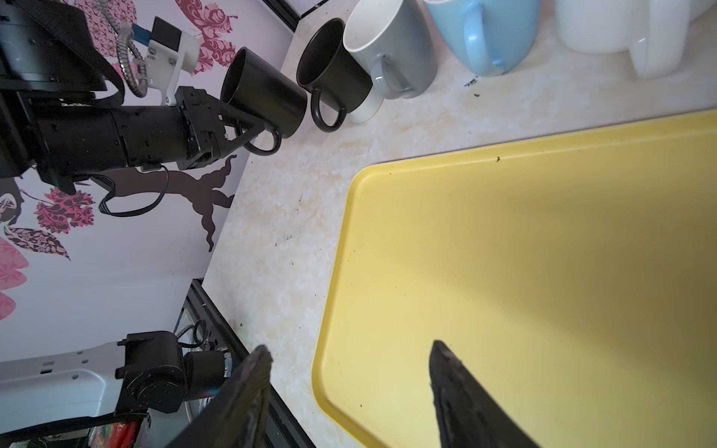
Counting only the direction the gripper points, the black mug at (263, 96) is ahead of the jaw tips by 29cm.
For the TCP to aim directly at the black mug at (263, 96), the required in-plane correction is 11cm left and 7cm up.
